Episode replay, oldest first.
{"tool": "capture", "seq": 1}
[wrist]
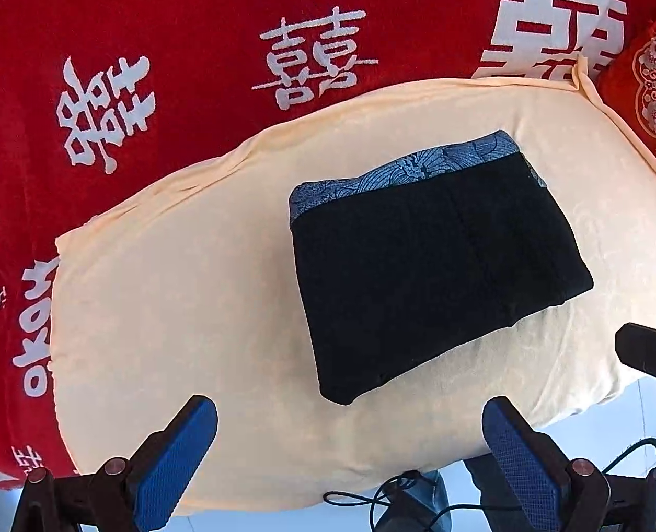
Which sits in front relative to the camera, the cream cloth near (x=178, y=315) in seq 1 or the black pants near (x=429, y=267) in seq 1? The black pants
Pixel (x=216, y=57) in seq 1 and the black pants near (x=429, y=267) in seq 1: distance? 0.394 meters
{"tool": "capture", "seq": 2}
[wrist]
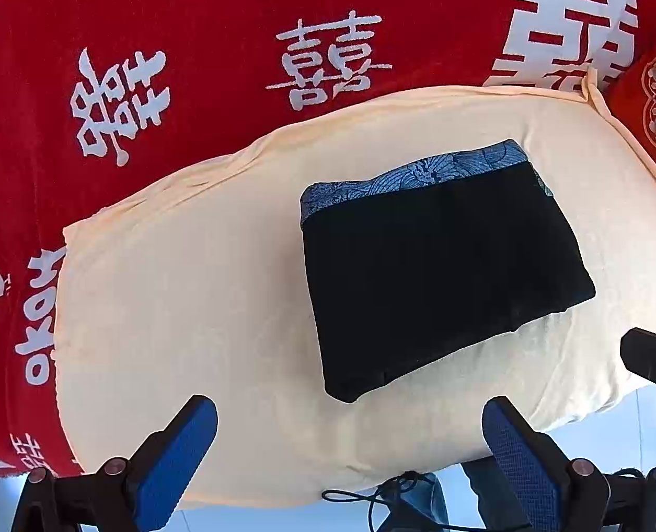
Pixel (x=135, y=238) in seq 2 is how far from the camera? 0.484 meters
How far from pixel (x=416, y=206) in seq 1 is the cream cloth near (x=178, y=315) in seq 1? 0.343 meters
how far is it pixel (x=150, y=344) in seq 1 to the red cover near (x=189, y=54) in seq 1 0.419 meters
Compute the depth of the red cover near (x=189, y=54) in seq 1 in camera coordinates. 0.340 meters
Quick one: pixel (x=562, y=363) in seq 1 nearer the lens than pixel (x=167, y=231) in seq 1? Yes
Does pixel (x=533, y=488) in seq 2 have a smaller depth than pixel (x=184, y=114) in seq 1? Yes
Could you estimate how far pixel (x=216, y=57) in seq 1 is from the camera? 0.357 meters
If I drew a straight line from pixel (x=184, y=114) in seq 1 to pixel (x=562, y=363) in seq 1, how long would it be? 0.636 meters
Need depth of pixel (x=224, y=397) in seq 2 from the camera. 0.374 meters
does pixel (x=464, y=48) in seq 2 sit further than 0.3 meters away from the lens Yes
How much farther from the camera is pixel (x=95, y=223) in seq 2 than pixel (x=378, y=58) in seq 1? 0.108 meters
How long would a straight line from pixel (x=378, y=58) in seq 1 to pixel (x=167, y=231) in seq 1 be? 0.420 meters
